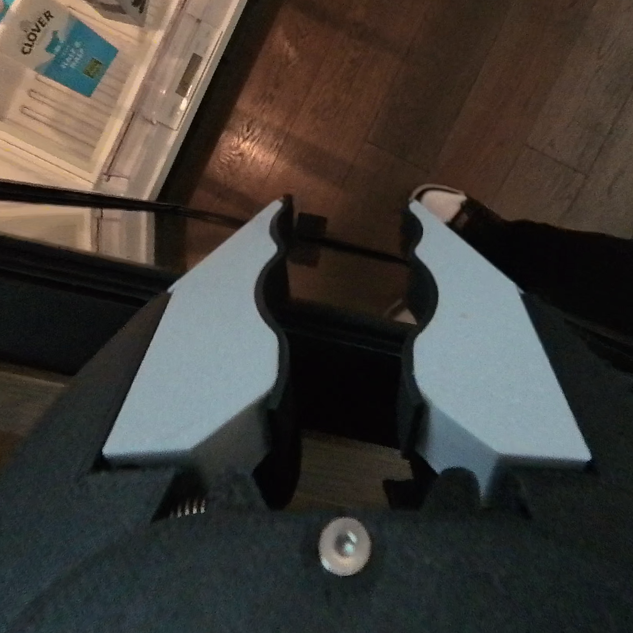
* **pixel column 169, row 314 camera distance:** 3.6 inches
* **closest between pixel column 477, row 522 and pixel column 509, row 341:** pixel column 477, row 522
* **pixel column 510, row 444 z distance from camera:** 2.6 inches
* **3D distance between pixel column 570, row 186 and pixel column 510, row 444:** 41.7 inches
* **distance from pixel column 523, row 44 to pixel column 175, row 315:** 43.2 inches
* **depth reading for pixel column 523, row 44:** 33.4 inches
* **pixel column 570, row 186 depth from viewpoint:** 35.7 inches
